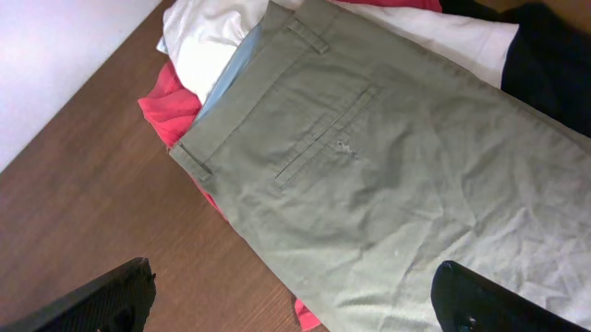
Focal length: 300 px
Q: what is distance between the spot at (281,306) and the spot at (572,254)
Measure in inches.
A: 9.8 inches
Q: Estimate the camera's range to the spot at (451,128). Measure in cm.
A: 26.2 centimetres
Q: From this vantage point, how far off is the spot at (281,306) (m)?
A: 0.296 metres
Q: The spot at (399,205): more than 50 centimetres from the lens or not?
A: no
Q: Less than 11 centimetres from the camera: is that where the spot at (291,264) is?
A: no
